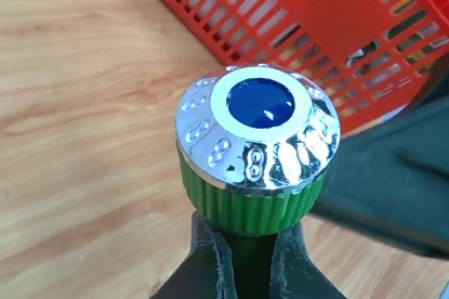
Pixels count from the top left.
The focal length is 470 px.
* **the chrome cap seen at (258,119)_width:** 37 millimetres
